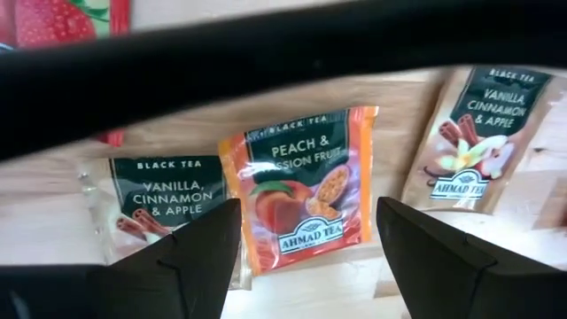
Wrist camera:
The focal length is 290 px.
Q: hmm, the pale vanilla sachet at (159, 204)... left of my hand or right?
A: right
B: left
A: B: left
Q: Tell me how much farther the gripper must advance to line up with the orange peach sachet at (305, 199). (Unit: centimetres)
A: 2.3 cm.
Q: How far must the arm move sideways so the gripper is aligned with the orange peach sachet at (305, 199) (centimetres)?
A: 0.1 cm left.
